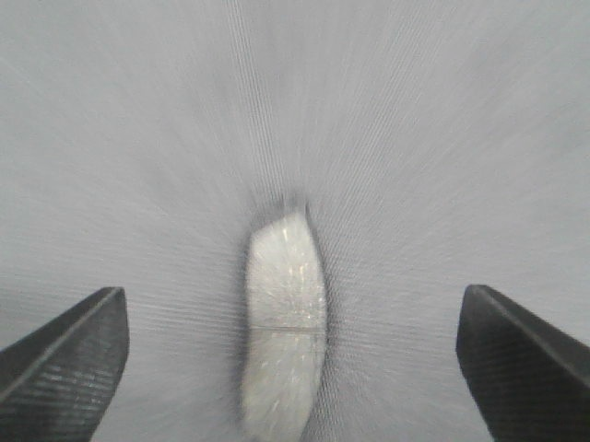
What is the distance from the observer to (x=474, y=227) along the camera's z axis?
8.65 inches

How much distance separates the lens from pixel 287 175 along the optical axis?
0.220 metres

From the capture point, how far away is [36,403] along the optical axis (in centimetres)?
7.3

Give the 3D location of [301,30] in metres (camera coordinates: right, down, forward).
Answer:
(0.004, -0.085, 0.223)

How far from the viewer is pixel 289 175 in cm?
22.0

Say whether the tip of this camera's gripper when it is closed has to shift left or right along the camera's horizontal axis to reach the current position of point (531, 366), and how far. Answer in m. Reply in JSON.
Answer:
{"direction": "right", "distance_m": 0.042}

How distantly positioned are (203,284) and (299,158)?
0.076 meters

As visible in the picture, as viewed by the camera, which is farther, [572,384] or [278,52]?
[278,52]

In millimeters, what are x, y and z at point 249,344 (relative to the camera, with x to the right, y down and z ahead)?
(-21, 66, 216)

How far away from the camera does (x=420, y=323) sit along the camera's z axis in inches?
8.56

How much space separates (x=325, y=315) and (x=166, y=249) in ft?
0.269

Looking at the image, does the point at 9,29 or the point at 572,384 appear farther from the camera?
the point at 9,29

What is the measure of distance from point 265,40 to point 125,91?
72 mm

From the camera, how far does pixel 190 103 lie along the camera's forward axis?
221mm

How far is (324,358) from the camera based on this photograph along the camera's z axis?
0.215m

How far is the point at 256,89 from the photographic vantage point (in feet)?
0.726

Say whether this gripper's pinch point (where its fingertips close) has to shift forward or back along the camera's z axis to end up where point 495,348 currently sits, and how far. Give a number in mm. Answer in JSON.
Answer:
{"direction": "back", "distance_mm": 27}

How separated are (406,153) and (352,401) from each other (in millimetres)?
121

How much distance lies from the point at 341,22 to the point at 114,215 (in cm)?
14.4

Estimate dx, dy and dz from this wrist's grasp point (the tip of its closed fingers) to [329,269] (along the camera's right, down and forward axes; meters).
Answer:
(0.017, 0.000, 0.097)

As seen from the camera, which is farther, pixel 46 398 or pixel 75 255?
pixel 75 255

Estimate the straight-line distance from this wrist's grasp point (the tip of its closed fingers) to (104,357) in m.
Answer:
0.046

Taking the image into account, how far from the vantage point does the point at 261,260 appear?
0.218 m

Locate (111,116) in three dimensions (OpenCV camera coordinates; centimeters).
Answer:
(-8.8, -4.3, 22.0)

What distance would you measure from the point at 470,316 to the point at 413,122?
13.6cm
